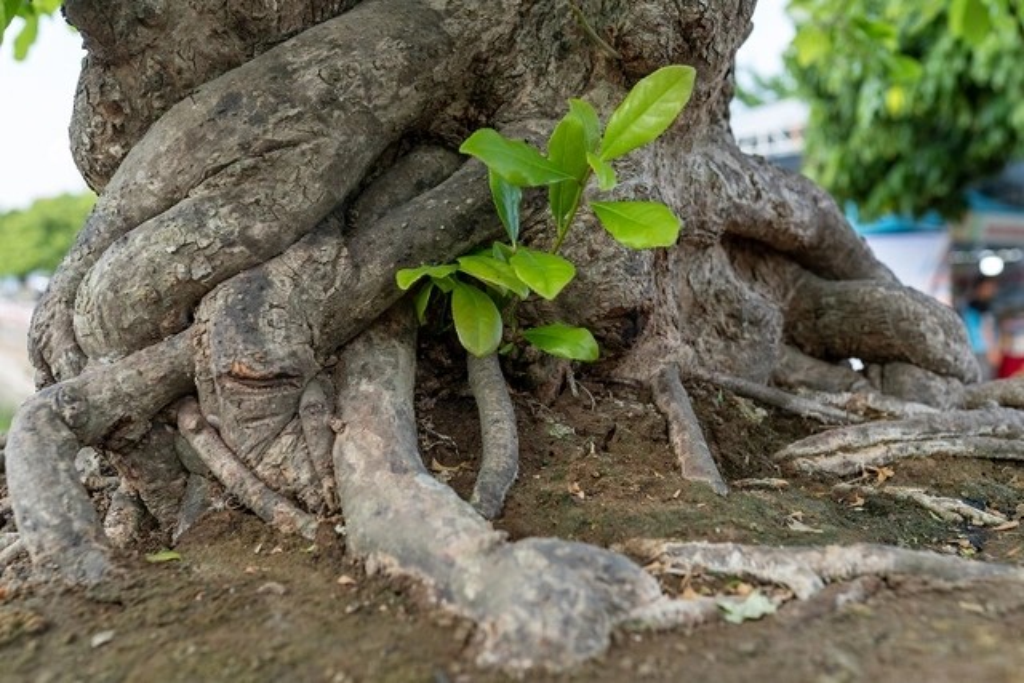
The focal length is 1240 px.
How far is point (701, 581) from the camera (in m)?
0.816
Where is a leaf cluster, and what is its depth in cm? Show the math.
Pixel: (567, 187)
Edges: (458, 335), (676, 66)
Apparent size = sqrt((676 - 458)^2 + (335 - 66)^2) = 346 px
Real size: about 25.8 cm
Depth = focal length * real size / apparent size = 1240 * 25.8 / 346 = 92.5 cm
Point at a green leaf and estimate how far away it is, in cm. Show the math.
Pixel: (570, 163)
Edges: (560, 234), (570, 112)
Apparent size = sqrt((570 - 560)^2 + (234 - 112)^2) = 122 px
Real size: about 9.2 cm
Depth = focal length * real size / apparent size = 1240 * 9.2 / 122 = 93.5 cm
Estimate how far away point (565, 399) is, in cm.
112.4
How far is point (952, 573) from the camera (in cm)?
81.4
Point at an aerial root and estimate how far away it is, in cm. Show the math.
Pixel: (456, 536)
Edges: (338, 389), (588, 658)
Apparent size = sqrt((588 - 338)^2 + (658 - 389)^2) = 367 px
Real size: about 23.9 cm
Depth = focal length * real size / apparent size = 1240 * 23.9 / 367 = 80.8 cm
